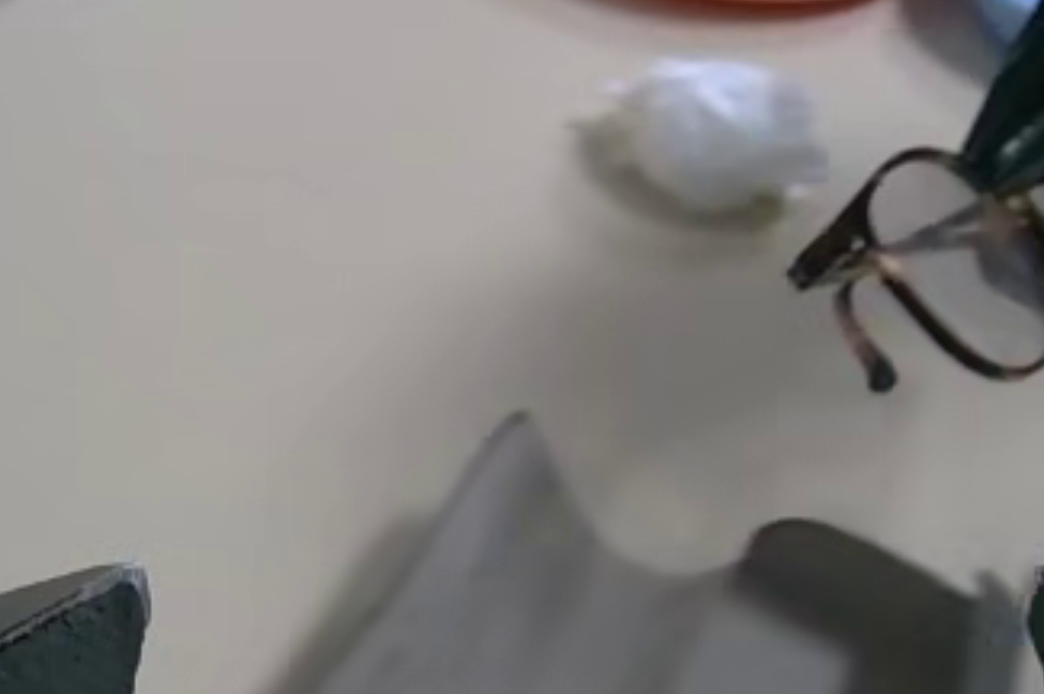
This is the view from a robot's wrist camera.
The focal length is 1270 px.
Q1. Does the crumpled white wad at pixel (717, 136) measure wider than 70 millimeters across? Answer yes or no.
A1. no

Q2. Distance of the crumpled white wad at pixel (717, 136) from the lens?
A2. Depth: 372 millimeters.

